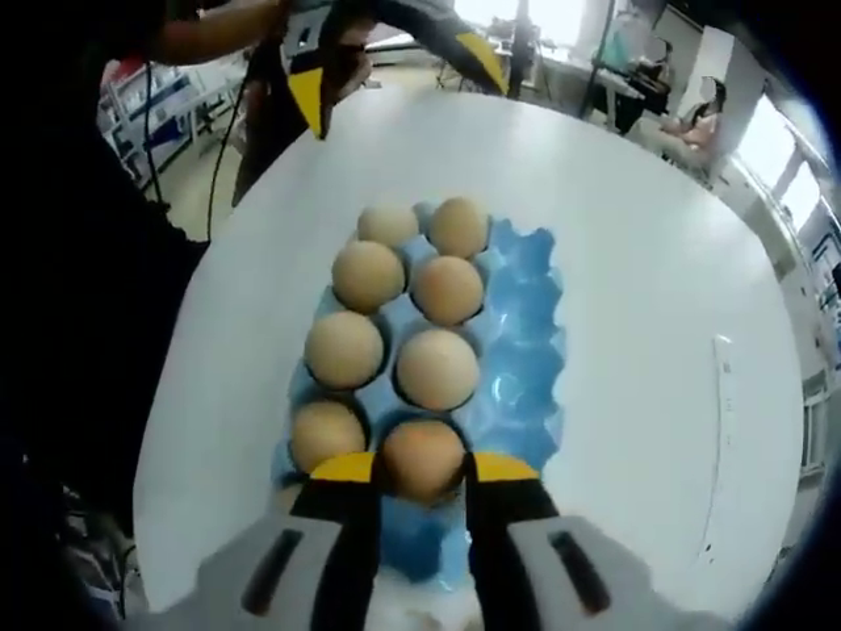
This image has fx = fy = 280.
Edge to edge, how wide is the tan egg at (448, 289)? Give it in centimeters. Approximately 3.6 cm.
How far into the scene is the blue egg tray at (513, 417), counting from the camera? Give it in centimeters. Approximately 13.6 cm.
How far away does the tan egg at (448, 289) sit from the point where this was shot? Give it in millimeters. Approximately 141 mm.
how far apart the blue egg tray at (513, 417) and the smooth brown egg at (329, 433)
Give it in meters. Approximately 0.093 m.
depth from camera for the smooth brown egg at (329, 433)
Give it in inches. Approximately 4.3 in.
